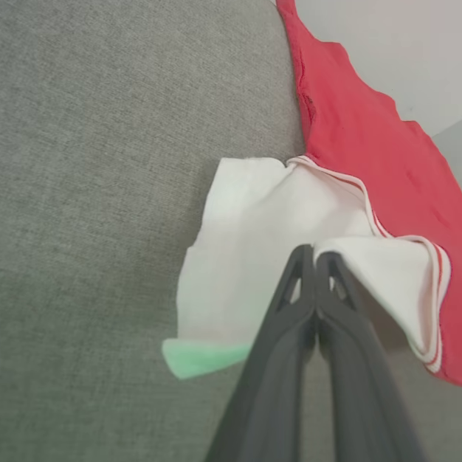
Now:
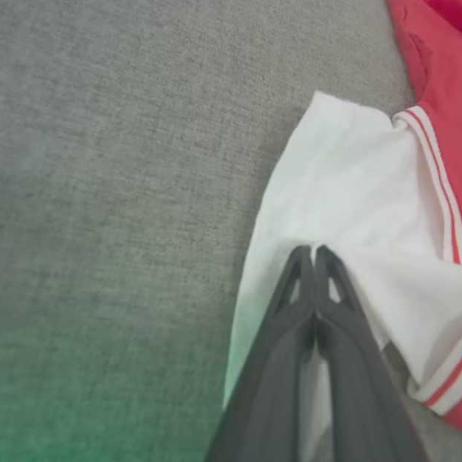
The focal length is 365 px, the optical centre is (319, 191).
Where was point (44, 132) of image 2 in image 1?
[29, 137]
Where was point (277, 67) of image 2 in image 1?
[199, 107]
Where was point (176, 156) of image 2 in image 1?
[117, 164]
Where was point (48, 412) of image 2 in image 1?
[20, 311]
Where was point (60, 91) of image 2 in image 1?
[41, 110]
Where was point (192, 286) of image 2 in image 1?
[118, 250]
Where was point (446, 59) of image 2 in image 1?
[333, 114]
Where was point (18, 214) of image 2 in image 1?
[9, 190]
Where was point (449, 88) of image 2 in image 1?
[329, 137]
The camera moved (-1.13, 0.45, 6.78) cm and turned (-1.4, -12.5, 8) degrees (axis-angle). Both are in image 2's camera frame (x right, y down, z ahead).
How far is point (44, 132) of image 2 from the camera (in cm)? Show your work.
In image 1: (29, 137)
Lens distortion: too large to triangulate
Depth ≈ 9.3 cm
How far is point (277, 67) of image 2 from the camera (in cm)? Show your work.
In image 1: (199, 107)
Lens distortion: small
Corrected for the turn = (199, 107) rotated by (1.4, 12.5, -8) degrees = (271, 113)
Disparity in y = 113 - 67 = 46 px
Pixels from centre = 113 - 191 = -78 px
Depth = (focal length × move down - pixels from centre × move ahead) / disparity = (365 × 0.45 - (-78) × 6.78) / 46 = (164.25 - (-528.84)) / 46 = 693.09 / 46 = 15.1 cm
